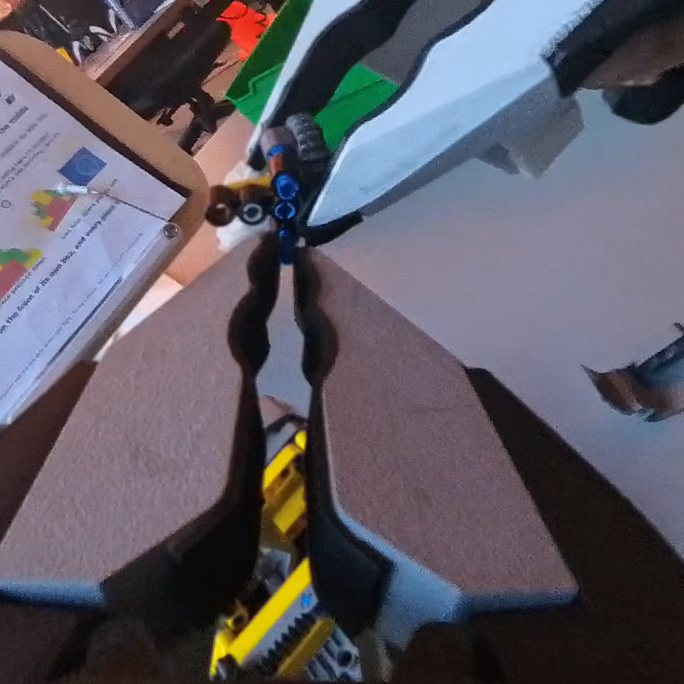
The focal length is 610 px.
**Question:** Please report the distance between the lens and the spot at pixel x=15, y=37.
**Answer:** About 466 mm from the camera.

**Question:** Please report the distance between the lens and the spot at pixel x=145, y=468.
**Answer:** About 77 mm from the camera.

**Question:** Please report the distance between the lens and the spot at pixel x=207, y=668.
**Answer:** About 219 mm from the camera.

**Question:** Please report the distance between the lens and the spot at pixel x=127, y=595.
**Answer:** About 64 mm from the camera.

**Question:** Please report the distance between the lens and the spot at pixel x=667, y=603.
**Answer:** About 69 mm from the camera.

